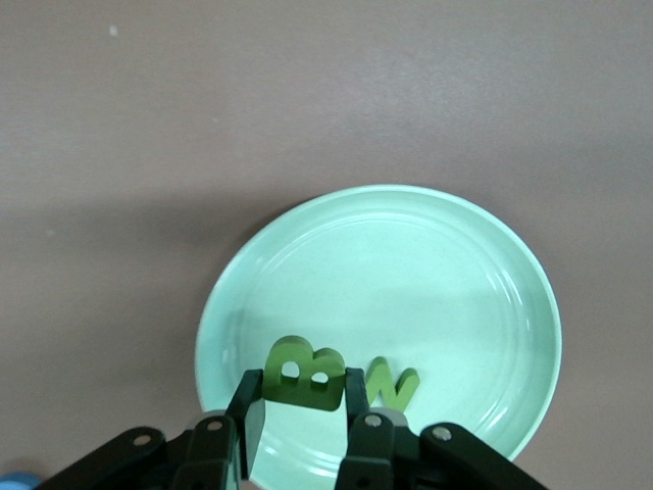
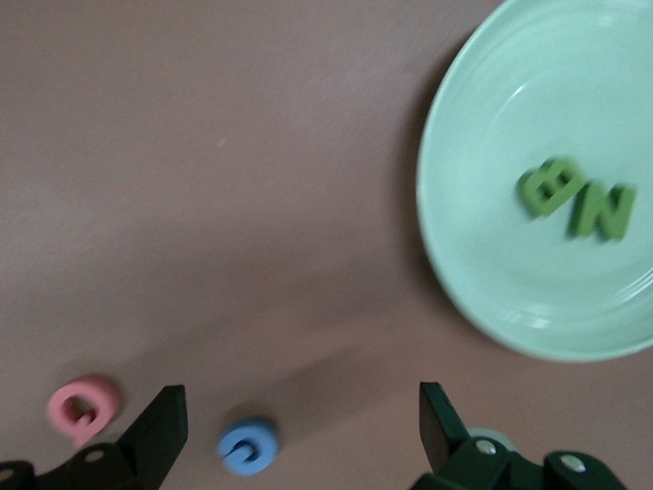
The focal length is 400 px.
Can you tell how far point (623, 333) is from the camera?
8.8 inches

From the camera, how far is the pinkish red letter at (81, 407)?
8.7 inches

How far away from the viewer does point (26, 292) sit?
8.2 inches

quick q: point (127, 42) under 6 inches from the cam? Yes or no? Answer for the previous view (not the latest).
no

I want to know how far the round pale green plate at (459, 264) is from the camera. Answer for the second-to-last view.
8.8 inches

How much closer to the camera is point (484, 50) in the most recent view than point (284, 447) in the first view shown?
1.8 inches

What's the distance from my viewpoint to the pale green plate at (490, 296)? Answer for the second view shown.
8.5 inches

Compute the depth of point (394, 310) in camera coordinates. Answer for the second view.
8.9 inches

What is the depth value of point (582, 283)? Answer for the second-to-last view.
9.3 inches

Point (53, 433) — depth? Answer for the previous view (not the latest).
9.4 inches

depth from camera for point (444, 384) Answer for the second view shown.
9.4 inches

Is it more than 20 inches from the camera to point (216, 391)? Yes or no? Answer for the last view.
no

